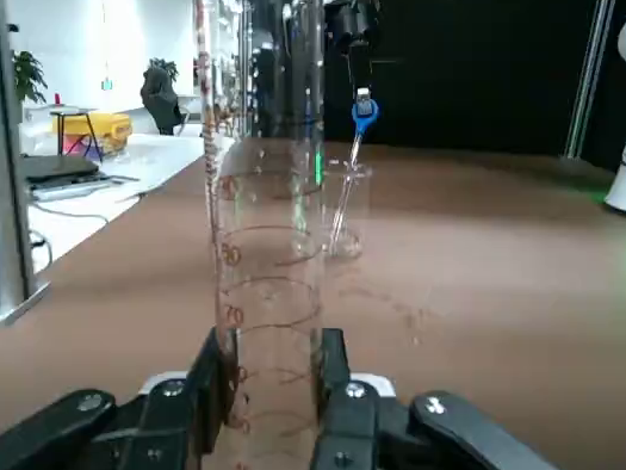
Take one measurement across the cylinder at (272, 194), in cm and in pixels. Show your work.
True size ≈ 2.8 cm
Edges: (206, 194), (320, 194)
Apparent size = 320 - 206 = 114 px
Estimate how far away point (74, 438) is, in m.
0.094
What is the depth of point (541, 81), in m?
1.499
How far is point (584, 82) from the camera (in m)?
1.485
